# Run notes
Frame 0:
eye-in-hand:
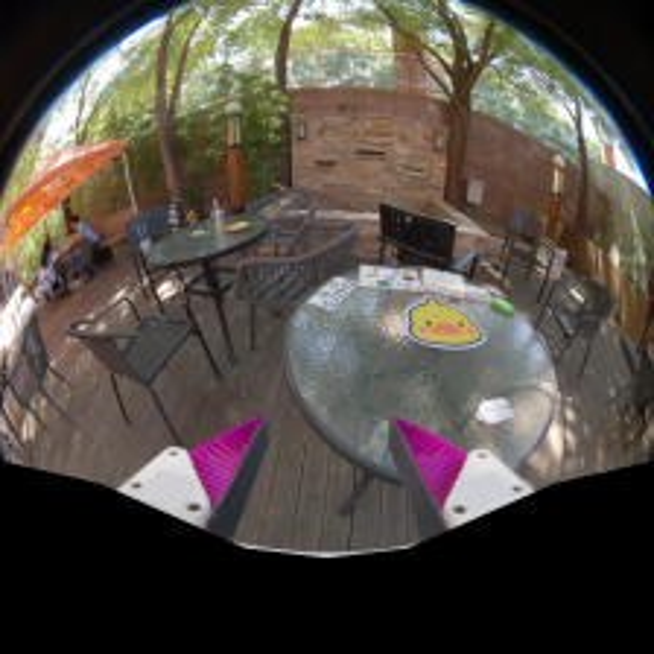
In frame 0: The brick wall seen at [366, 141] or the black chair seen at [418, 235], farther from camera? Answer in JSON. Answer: {"value": "brick wall"}
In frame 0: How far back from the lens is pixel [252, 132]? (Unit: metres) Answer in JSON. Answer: {"value_m": 2.74}
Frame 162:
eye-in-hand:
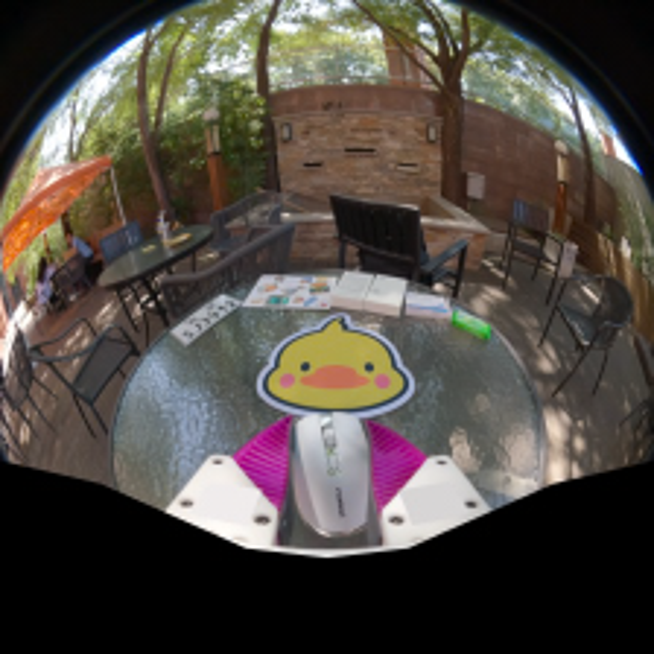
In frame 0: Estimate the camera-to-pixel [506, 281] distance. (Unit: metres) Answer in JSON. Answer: {"value_m": 2.41}
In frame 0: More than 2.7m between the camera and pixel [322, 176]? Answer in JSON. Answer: {"value": true}
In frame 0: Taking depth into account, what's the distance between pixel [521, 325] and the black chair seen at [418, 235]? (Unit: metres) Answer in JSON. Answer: {"value_m": 0.78}
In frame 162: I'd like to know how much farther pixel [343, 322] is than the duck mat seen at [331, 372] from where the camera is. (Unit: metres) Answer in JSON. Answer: {"value_m": 0.10}
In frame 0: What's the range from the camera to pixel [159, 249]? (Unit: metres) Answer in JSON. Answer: {"value_m": 1.15}
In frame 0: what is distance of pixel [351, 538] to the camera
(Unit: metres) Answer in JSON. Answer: {"value_m": 0.70}
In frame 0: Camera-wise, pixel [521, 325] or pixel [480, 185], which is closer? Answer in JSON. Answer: {"value": "pixel [521, 325]"}
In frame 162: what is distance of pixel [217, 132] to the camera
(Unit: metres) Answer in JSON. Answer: {"value_m": 2.37}
